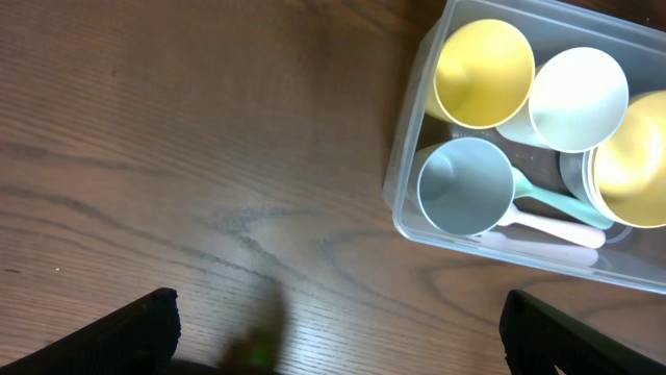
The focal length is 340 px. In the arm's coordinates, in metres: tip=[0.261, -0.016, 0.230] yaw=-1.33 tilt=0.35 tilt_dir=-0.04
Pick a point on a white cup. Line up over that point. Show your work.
White cup: at (572, 114)
Where the gripper would land: (310, 191)
Gap right in the image: about 0.207 m
Gap up in the image: about 0.073 m
Image right, in the arm's axes = (cos(yaw), sin(yaw)) = (cos(-1.33), sin(-1.33)) = (0.238, -0.971)
Image up, in the arm's axes = (-sin(yaw), cos(yaw)) = (0.971, 0.238)
Move = gap right * image right + gap up * image up = 0.207 * (0.238, -0.971) + 0.073 * (0.971, 0.238) = (0.120, -0.184) m
Goal = tip + move = (0.261, -0.016) + (0.120, -0.184) = (0.381, -0.200) m
Distance to move = sqrt(0.120^2 + (-0.184)^2) = 0.220 m
Lined up to begin with (within 0.02 m)? 0.220 >= 0.02, so no
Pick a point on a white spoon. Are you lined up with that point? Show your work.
White spoon: at (579, 233)
Where the gripper would land: (310, 191)
Gap right in the image: about 0.283 m
Gap up in the image: about -0.044 m
Image right, in the arm's axes = (cos(yaw), sin(yaw)) = (cos(-1.33), sin(-1.33)) = (0.238, -0.971)
Image up, in the arm's axes = (-sin(yaw), cos(yaw)) = (0.971, 0.238)
Move = gap right * image right + gap up * image up = 0.283 * (0.238, -0.971) + (-0.044) * (0.971, 0.238) = (0.025, -0.285) m
Goal = tip + move = (0.261, -0.016) + (0.025, -0.285) = (0.286, -0.301) m
Distance to move = sqrt(0.025^2 + (-0.285)^2) = 0.286 m
Lined up (within 0.02 m)? 0.286 >= 0.02, so no
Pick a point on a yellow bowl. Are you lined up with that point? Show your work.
Yellow bowl: at (630, 160)
Where the gripper would land: (310, 191)
Gap right in the image: about 0.312 m
Gap up in the image: about 0.034 m
Image right, in the arm's axes = (cos(yaw), sin(yaw)) = (cos(-1.33), sin(-1.33)) = (0.238, -0.971)
Image up, in the arm's axes = (-sin(yaw), cos(yaw)) = (0.971, 0.238)
Move = gap right * image right + gap up * image up = 0.312 * (0.238, -0.971) + 0.034 * (0.971, 0.238) = (0.107, -0.295) m
Goal = tip + move = (0.261, -0.016) + (0.107, -0.295) = (0.368, -0.311) m
Distance to move = sqrt(0.107^2 + (-0.295)^2) = 0.314 m
Lined up (within 0.02 m)? 0.314 >= 0.02, so no
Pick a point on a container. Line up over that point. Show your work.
Container: at (560, 26)
Where the gripper would land: (310, 191)
Gap right in the image: about 0.181 m
Gap up in the image: about 0.134 m
Image right, in the arm's axes = (cos(yaw), sin(yaw)) = (cos(-1.33), sin(-1.33)) = (0.238, -0.971)
Image up, in the arm's axes = (-sin(yaw), cos(yaw)) = (0.971, 0.238)
Move = gap right * image right + gap up * image up = 0.181 * (0.238, -0.971) + 0.134 * (0.971, 0.238) = (0.173, -0.144) m
Goal = tip + move = (0.261, -0.016) + (0.173, -0.144) = (0.434, -0.160) m
Distance to move = sqrt(0.173^2 + (-0.144)^2) = 0.225 m
Lined up to begin with (within 0.02 m)? 0.225 >= 0.02, so no
